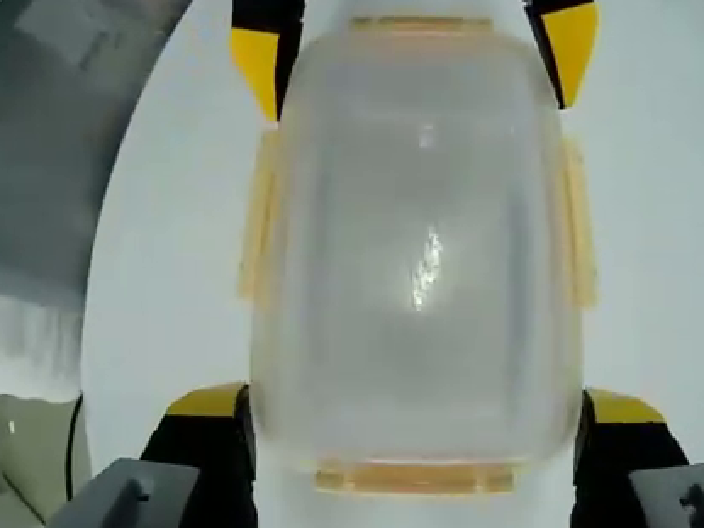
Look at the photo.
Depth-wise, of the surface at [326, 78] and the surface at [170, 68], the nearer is the surface at [326, 78].
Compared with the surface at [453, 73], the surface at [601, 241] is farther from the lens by 2.7 cm.
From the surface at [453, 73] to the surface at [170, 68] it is 24.4 cm.
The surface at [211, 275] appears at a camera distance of 20.0 cm.
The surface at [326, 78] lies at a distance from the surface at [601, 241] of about 16.9 cm.
